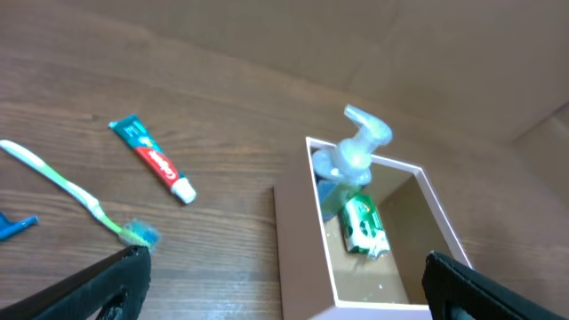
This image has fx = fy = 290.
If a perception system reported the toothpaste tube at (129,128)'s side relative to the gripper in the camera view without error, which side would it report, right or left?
Left

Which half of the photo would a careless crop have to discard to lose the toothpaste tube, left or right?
Left

